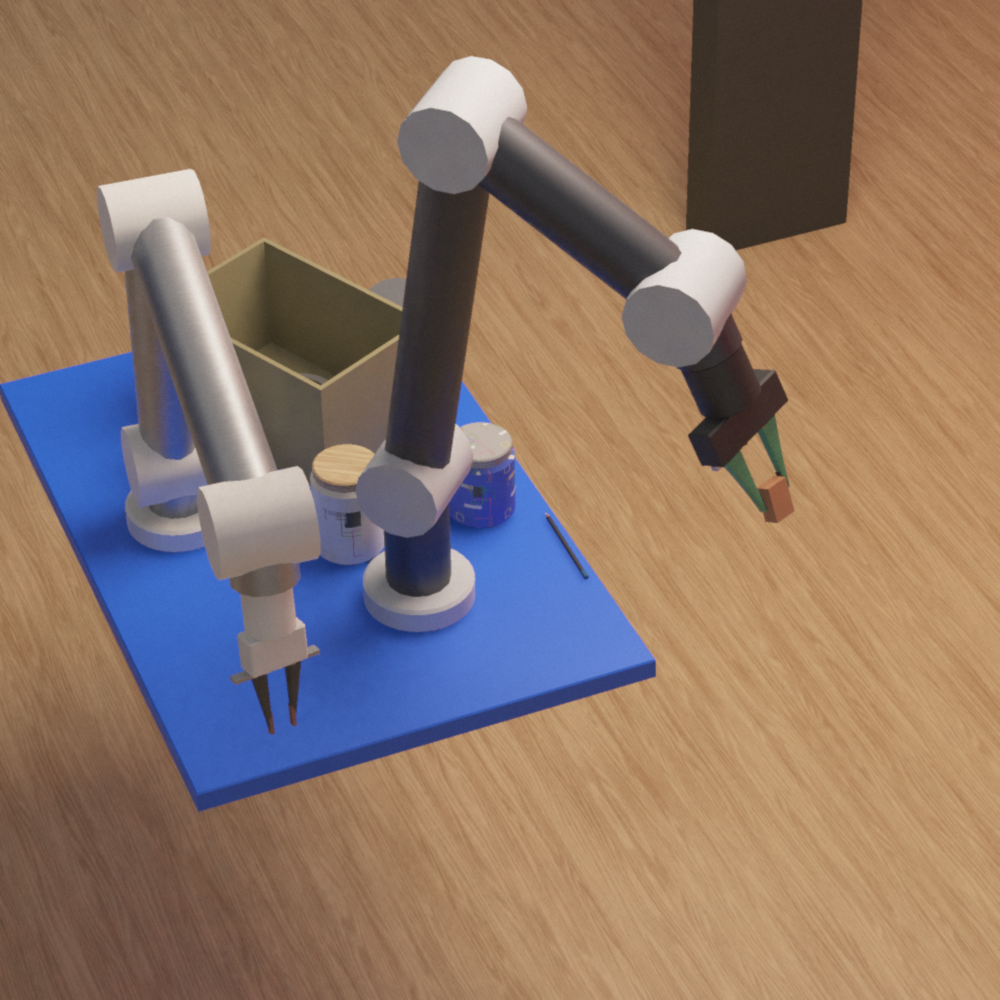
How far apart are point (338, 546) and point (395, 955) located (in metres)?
0.76

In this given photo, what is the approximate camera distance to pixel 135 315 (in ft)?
11.45

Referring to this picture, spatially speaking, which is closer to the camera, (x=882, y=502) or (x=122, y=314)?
(x=882, y=502)

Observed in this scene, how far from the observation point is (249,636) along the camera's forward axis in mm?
3223

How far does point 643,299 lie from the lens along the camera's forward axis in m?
3.14

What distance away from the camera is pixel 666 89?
597.6 cm

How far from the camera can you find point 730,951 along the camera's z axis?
412.9 centimetres

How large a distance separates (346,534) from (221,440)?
1.533 feet

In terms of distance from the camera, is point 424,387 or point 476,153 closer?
point 476,153

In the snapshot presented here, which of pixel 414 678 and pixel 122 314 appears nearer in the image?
pixel 414 678

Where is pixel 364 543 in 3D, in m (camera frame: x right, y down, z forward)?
(-0.169, 0.054, 3.652)

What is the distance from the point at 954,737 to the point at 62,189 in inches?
86.98

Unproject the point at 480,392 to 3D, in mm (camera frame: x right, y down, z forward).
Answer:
(-34, -190, 5172)

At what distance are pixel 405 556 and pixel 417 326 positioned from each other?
34.7cm

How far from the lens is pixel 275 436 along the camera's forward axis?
3798mm

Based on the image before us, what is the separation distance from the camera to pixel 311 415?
371.9 centimetres

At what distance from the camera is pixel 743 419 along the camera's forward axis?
3.24 m
